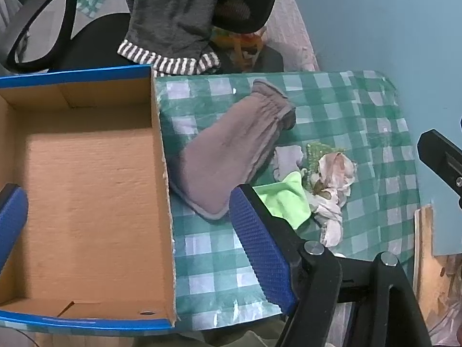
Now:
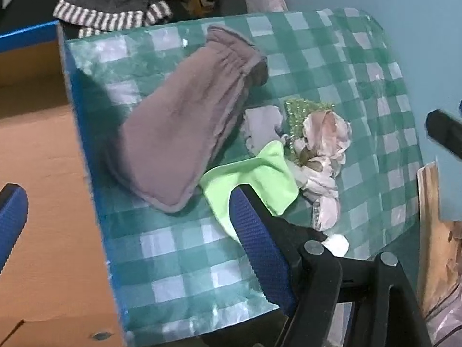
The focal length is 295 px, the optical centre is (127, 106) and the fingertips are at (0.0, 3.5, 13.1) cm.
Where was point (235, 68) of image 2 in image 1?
[271, 115]
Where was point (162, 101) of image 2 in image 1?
[216, 134]
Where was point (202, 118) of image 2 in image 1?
[243, 149]
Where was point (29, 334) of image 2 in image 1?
[82, 309]
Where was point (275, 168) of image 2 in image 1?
[294, 192]
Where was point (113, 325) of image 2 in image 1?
[160, 305]
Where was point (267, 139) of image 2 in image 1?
[290, 170]
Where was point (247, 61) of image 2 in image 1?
[281, 109]
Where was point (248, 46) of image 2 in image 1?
[283, 98]
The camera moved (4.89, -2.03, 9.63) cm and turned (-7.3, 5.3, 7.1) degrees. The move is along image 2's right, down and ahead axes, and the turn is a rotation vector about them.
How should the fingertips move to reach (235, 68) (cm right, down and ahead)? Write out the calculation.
In image 1: (271, 115)
Lens distortion: too large to triangulate
Depth by eye ≈ 30.0 cm
Right of the camera ≈ 11.6 cm
Down from the camera ≈ -4.1 cm
Offset = (right, down, depth) − fingertips = (11.6, -4.1, 30.0) − (0.0, 3.5, 13.1) = (11.6, -7.6, 16.9) cm
Between the fingers? no
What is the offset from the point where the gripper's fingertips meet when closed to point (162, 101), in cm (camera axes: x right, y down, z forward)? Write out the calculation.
In image 1: (216, 134)
Lens distortion: too large to triangulate
Depth by eye ≈ 30.1 cm
Right of the camera = (x − centre x) × depth ÷ focal length = (162 − 127) × 30.1 ÷ 295 = 3.6 cm
Down from the camera = (y − centre y) × depth ÷ focal length = (101 − 106) × 30.1 ÷ 295 = -0.5 cm
Offset = (right, down, depth) − fingertips = (3.6, -0.5, 30.1) − (0.0, 3.5, 13.1) = (3.6, -4.0, 17.0) cm
Between the fingers? no
